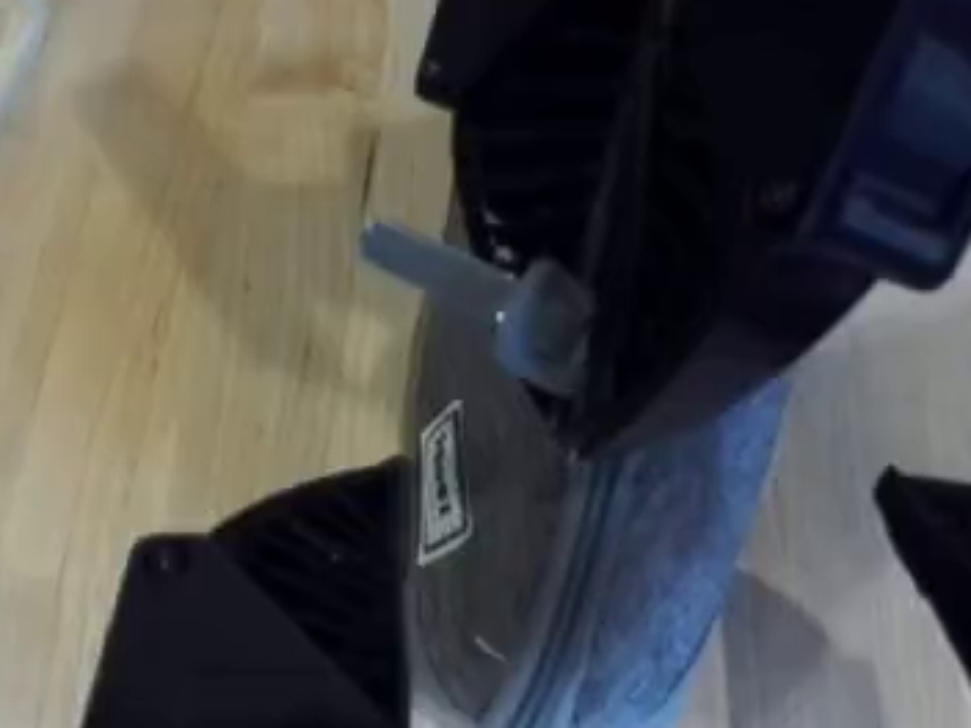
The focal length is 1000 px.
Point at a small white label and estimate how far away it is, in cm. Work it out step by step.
Position in the image: (445, 517)
Edges: (445, 556), (448, 407)
Size in the image = sqrt((448 - 445)^2 + (556 - 407)^2) = 149 px
Real size: about 3.6 cm
Depth = focal length * real size / size in the image = 1000 * 3.6 / 149 = 24.2 cm
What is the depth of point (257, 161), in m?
0.35
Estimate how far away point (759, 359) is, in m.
0.14
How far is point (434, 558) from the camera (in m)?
0.24
